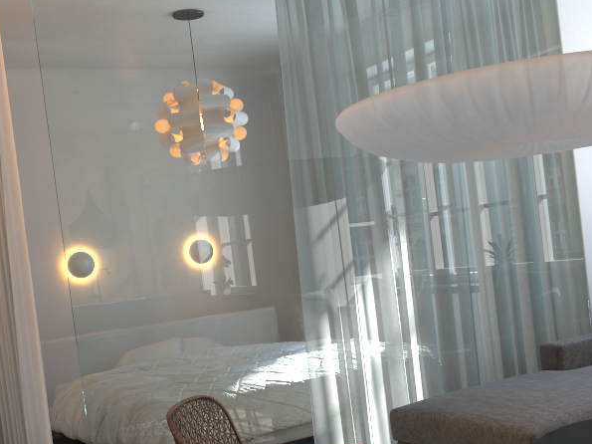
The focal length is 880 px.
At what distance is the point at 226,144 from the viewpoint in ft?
12.9

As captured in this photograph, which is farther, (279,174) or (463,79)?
(279,174)

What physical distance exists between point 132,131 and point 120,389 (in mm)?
1069

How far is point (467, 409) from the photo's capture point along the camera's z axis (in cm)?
363

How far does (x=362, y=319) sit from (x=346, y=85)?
1.12 m

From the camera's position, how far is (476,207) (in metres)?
4.57

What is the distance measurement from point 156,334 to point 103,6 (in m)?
1.37

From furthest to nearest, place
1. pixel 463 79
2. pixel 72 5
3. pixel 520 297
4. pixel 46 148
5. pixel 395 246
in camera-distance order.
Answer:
1. pixel 46 148
2. pixel 520 297
3. pixel 395 246
4. pixel 72 5
5. pixel 463 79

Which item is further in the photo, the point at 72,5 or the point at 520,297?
the point at 520,297

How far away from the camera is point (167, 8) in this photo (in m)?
3.88

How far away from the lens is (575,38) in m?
5.01

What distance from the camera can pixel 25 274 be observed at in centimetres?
431

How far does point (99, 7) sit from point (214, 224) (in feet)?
3.29

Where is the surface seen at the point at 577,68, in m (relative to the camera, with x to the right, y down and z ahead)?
(0.82, -0.45, 2.54)

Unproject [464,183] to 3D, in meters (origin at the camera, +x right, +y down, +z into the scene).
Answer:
(0.87, -0.20, 4.55)

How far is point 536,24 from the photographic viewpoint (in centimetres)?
488

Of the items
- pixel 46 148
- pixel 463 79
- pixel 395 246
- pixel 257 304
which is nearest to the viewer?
pixel 463 79

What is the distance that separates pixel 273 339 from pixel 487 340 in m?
1.24

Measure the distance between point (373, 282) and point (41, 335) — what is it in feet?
11.2

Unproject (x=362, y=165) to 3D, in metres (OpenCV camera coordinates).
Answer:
(0.32, -0.27, 4.27)

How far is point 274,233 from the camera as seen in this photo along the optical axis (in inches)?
158

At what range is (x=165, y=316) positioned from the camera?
12.3 feet

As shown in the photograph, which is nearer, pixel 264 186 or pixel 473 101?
pixel 473 101
